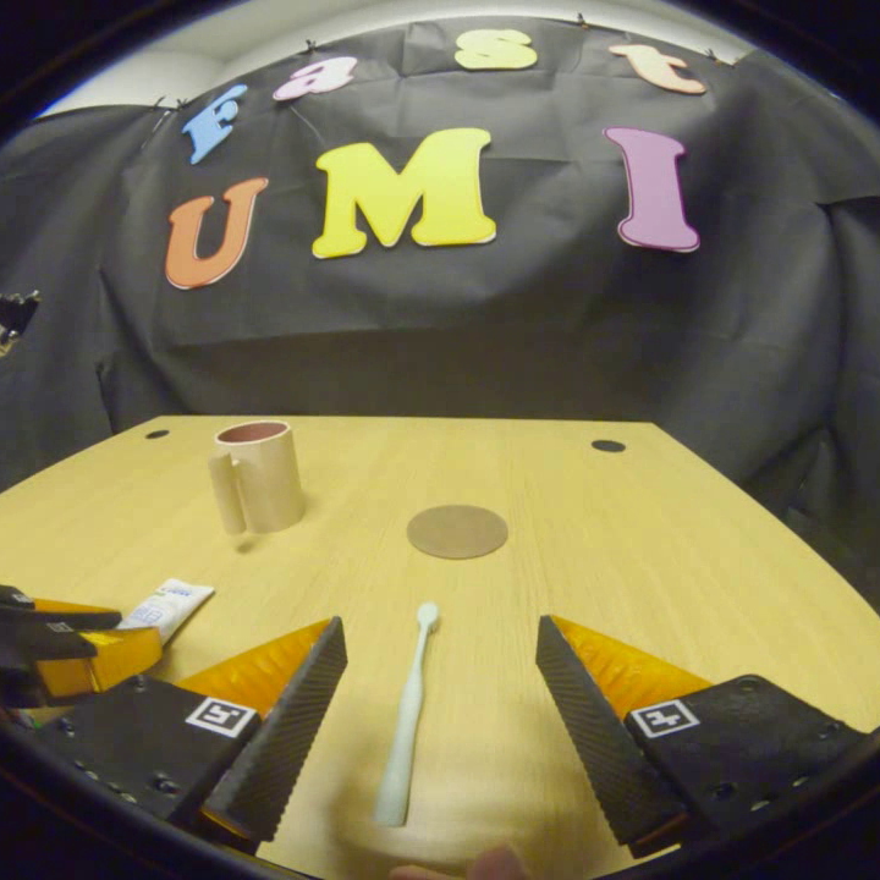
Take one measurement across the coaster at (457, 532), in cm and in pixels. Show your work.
Real size: about 9.1 cm
Edges: (407, 531), (507, 531)
Size in the image = 507 - 407 = 100 px
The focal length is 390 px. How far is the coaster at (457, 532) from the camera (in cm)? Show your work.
Distance = focal length * real size / size in the image = 390 * 9.1 / 100 = 35.5 cm
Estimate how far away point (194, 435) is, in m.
0.65
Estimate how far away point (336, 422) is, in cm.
71.7
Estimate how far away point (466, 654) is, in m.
0.21
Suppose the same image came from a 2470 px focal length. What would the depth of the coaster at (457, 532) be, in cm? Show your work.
Distance = focal length * real size / size in the image = 2470 * 9.1 / 100 = 224.8 cm
